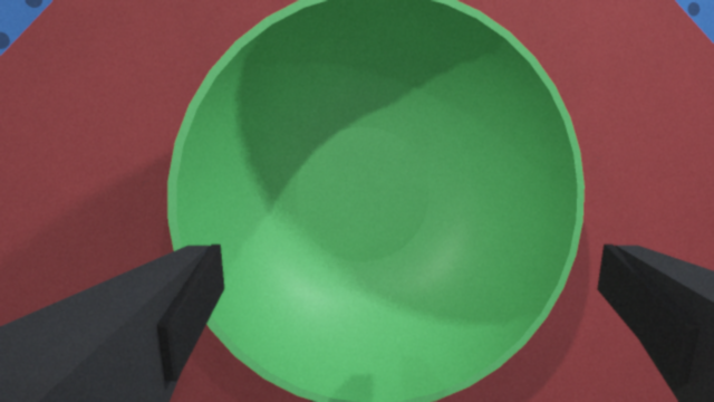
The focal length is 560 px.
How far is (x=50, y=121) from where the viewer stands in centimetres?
24.3

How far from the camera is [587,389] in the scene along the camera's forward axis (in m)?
0.295

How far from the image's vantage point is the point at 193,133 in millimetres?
204

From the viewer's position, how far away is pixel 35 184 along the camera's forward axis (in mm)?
244

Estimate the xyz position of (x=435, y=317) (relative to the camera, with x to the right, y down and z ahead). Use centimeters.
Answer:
(3.6, 5.3, 25.4)

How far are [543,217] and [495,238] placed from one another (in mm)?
26

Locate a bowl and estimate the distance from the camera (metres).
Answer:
[379, 197], 0.266 metres

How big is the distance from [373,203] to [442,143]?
44 millimetres

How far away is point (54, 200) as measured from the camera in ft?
0.806

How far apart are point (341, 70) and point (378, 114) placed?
2.8 cm

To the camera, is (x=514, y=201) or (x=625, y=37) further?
(x=625, y=37)

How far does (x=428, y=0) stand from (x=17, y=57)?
0.579 ft

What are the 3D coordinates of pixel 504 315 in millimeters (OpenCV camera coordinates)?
(63, 49, 238)

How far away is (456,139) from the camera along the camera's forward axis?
26.3 cm

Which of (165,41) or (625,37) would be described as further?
(625,37)

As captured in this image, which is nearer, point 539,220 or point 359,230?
point 539,220

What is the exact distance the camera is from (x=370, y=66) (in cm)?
24.8

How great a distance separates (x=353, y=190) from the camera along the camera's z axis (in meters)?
0.263
